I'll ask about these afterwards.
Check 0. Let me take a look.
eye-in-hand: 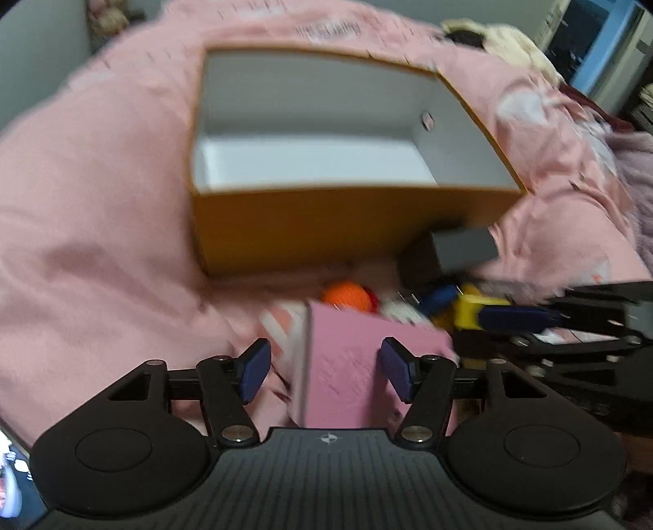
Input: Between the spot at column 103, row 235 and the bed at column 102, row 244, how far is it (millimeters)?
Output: 7 mm
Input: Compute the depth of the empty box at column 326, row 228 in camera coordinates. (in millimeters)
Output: 218 mm
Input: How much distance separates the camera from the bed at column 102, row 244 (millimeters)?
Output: 131 mm
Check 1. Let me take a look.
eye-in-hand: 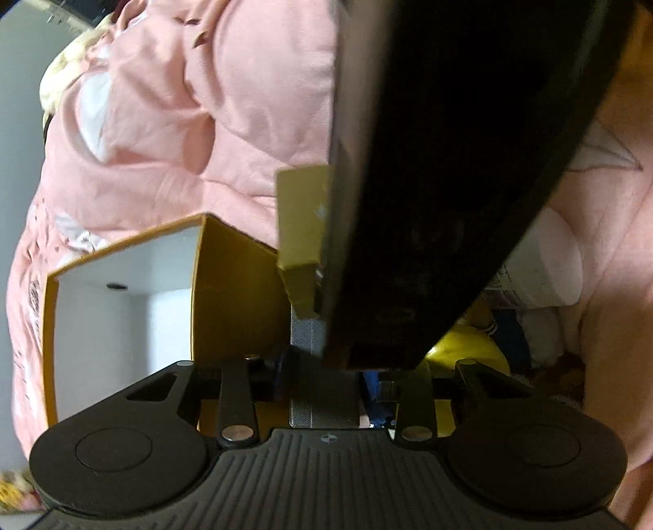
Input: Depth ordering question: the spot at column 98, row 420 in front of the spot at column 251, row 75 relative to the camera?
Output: yes
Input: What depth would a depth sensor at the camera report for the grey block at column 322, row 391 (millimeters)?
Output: 130 mm
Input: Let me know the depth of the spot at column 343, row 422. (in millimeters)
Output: 125 mm
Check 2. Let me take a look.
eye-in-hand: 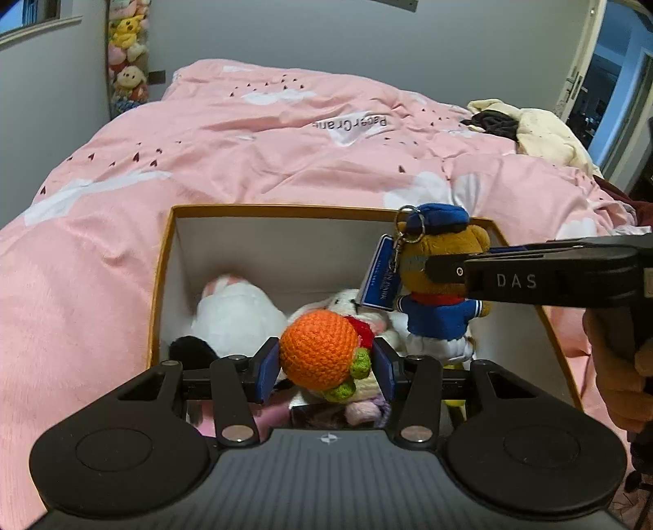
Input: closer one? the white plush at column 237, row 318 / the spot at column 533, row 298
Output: the spot at column 533, row 298
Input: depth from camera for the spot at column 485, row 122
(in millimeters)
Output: 815 mm
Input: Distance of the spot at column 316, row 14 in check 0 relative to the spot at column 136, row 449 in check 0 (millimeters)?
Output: 881 mm
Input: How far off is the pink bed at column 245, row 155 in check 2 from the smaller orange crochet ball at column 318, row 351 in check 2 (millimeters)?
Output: 337 mm
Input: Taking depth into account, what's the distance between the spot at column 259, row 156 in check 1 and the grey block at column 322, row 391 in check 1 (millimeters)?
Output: 158 mm
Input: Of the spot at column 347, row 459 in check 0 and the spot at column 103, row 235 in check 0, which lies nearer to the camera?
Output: the spot at column 347, row 459 in check 0
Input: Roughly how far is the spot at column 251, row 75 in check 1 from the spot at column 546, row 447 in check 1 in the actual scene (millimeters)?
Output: 204 mm
